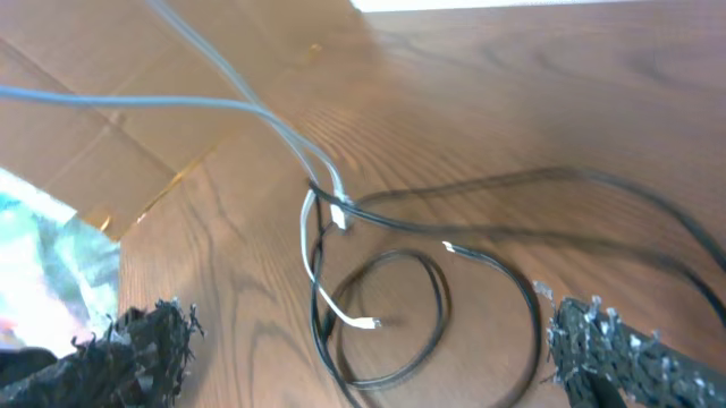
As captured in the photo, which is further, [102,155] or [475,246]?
[102,155]

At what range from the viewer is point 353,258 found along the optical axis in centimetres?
39.9

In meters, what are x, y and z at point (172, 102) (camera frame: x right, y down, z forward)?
(-0.414, -0.221, 0.813)

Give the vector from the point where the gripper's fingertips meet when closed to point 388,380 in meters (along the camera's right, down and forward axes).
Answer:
(0.023, 0.108, 0.199)

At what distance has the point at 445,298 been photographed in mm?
312

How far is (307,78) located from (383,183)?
46.3 cm

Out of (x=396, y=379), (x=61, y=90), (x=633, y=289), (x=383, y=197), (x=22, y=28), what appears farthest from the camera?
(x=61, y=90)

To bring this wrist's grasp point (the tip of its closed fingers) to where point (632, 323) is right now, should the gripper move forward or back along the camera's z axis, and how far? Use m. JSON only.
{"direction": "forward", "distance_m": 0.135}

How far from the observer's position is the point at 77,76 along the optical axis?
0.717 metres

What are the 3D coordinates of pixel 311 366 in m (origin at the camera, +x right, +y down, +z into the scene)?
(-0.045, 0.155, 0.344)

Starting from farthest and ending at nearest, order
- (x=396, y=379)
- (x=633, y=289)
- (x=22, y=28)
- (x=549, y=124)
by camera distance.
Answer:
(x=22, y=28) > (x=549, y=124) > (x=396, y=379) > (x=633, y=289)

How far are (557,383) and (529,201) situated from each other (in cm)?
26.4

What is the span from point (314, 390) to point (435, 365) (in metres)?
0.115

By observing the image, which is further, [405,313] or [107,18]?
[107,18]

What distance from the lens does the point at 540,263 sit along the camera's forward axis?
285 mm

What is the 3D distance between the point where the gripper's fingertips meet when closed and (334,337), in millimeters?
273

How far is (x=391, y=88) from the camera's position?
1.902 feet

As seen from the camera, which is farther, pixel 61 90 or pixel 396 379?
pixel 61 90

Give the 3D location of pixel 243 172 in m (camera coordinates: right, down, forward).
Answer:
(-0.220, -0.055, 0.697)

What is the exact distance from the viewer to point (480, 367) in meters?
0.263

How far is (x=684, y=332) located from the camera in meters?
0.214

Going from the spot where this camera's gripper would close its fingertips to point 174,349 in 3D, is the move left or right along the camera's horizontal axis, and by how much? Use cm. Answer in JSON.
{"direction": "left", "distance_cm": 4.6}

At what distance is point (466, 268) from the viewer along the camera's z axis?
318 millimetres

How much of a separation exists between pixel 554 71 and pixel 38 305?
1.119m

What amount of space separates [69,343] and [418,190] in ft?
3.246

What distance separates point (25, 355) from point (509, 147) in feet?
1.682

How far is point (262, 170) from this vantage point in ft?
2.147
